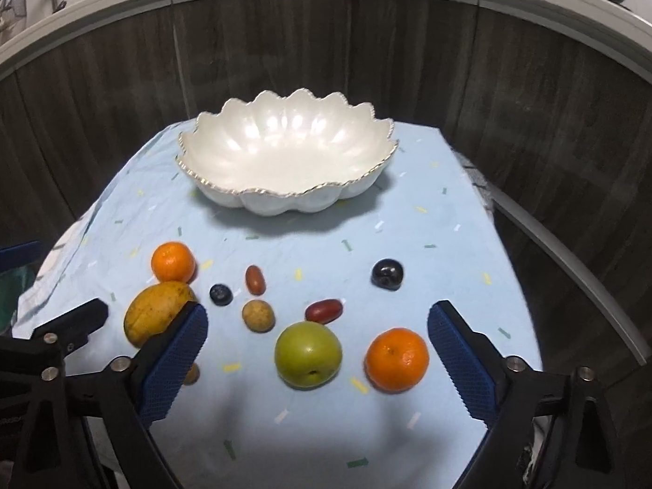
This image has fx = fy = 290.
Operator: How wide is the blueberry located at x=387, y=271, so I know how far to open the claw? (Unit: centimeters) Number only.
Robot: 2.9
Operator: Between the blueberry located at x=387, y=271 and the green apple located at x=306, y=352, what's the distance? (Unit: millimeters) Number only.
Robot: 108
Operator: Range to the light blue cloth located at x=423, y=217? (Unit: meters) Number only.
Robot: 0.325
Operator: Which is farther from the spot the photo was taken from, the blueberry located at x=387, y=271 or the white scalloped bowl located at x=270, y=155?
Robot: white scalloped bowl
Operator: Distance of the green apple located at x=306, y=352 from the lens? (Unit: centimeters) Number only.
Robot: 17.1
